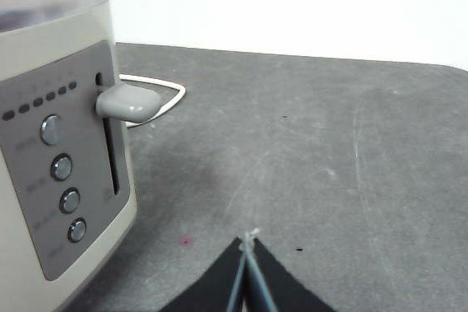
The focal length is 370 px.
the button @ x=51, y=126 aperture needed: 1.0 cm
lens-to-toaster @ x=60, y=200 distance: 18.6 cm
